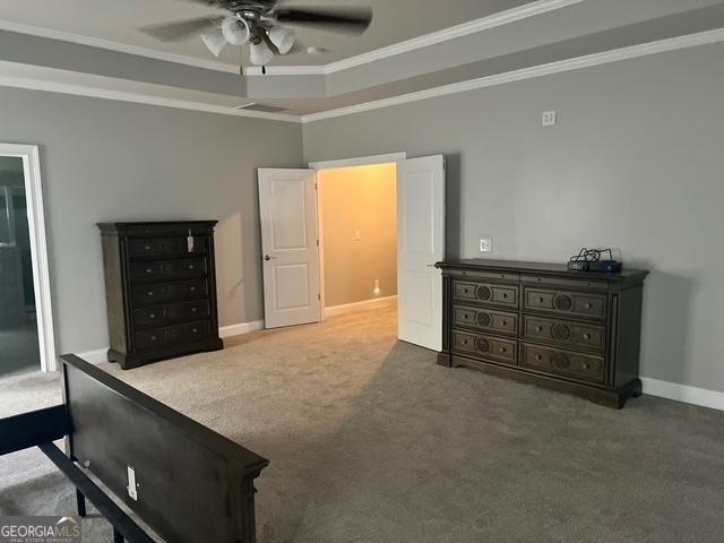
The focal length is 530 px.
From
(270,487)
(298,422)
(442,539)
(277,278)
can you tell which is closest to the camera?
(442,539)

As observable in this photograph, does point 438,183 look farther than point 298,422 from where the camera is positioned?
Yes

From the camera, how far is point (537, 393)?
413cm

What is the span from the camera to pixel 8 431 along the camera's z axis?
256 cm

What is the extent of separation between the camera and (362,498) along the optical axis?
2709 millimetres

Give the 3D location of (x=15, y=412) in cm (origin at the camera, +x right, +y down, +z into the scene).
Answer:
(-259, 105, 393)

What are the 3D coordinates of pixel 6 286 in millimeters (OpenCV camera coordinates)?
(-3213, 138, 4758)

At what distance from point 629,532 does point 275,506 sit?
65.7 inches

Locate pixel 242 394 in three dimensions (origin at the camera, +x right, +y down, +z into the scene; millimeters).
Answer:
(-954, 981, 4211)

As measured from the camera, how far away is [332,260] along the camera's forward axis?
23.7ft

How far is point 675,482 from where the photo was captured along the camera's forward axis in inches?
110

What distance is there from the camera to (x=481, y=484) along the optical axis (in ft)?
9.23

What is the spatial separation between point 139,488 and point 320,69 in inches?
170

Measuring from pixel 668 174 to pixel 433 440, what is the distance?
2.58 meters

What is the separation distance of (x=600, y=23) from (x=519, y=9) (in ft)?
1.90

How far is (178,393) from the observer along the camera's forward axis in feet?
13.9

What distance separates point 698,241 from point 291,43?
10.2 ft

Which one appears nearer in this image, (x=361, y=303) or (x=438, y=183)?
(x=438, y=183)

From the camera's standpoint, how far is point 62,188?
191 inches

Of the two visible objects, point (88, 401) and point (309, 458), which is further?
point (309, 458)

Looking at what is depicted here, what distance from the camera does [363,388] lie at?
4305 millimetres

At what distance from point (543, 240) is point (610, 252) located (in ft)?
1.89

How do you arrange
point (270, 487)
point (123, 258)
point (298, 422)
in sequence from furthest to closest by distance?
point (123, 258), point (298, 422), point (270, 487)
